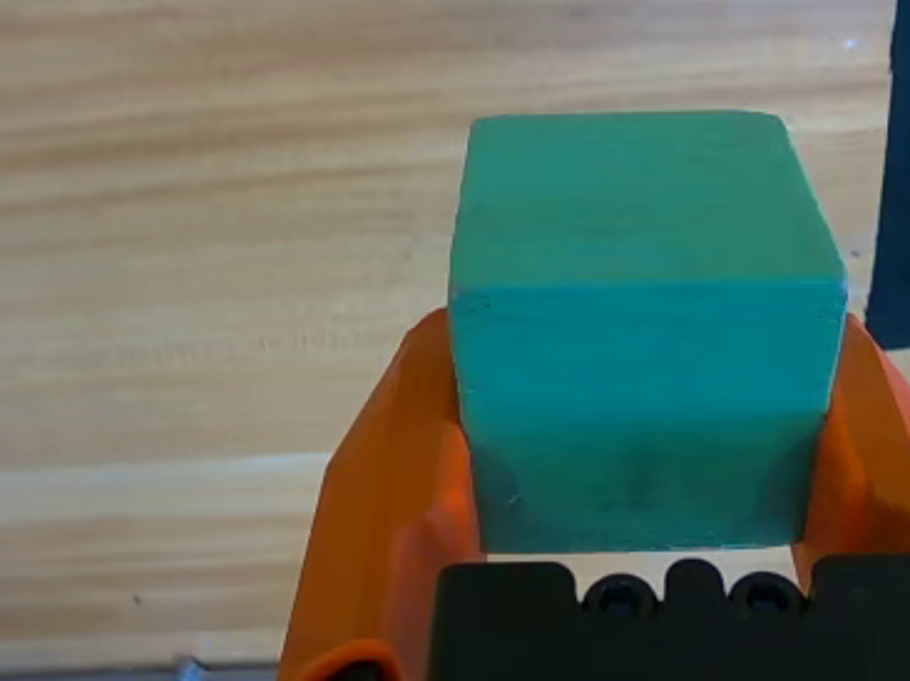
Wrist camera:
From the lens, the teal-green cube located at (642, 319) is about 10 cm away.
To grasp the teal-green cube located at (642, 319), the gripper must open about 4 cm.
